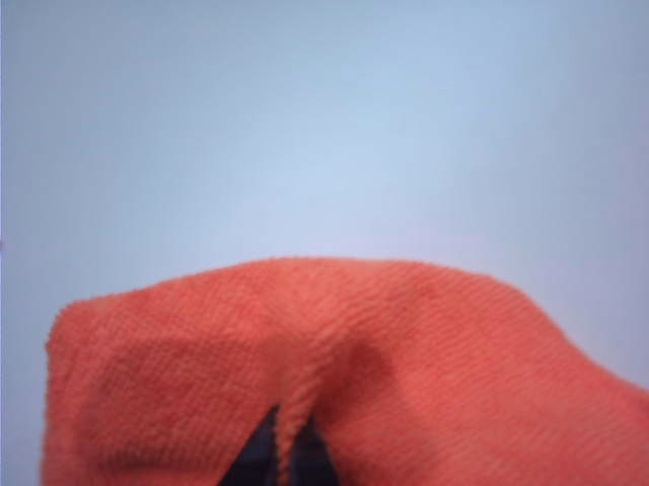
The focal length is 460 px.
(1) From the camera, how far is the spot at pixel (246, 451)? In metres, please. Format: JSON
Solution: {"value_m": 0.081}
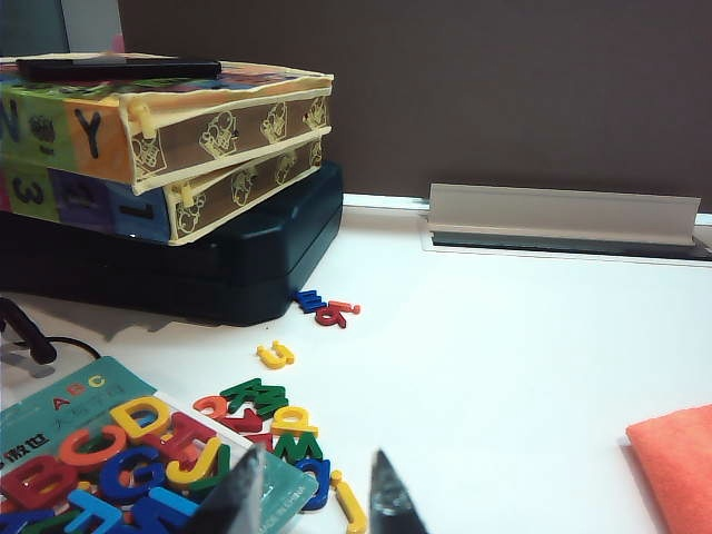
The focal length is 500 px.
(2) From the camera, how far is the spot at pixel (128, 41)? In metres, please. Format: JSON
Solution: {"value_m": 0.637}
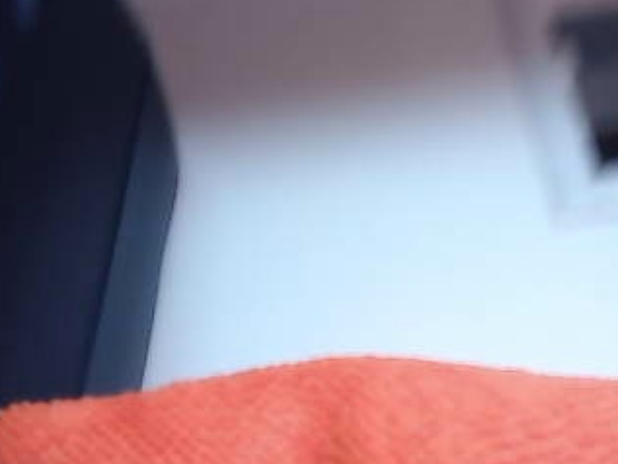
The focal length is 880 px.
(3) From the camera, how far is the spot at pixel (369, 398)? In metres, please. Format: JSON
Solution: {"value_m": 0.109}
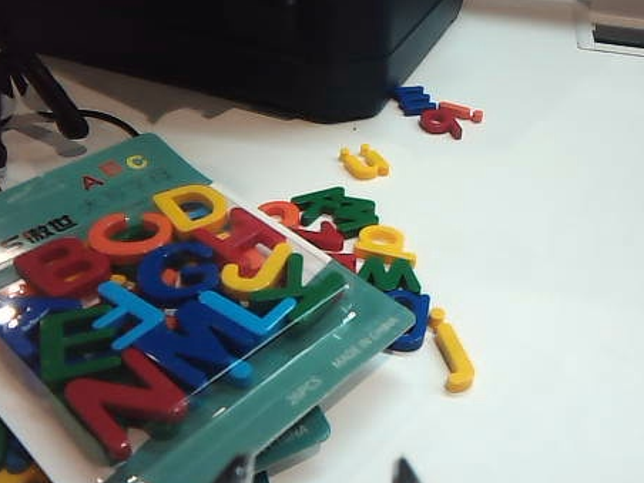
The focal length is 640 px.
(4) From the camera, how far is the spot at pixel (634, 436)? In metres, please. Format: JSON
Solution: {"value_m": 0.239}
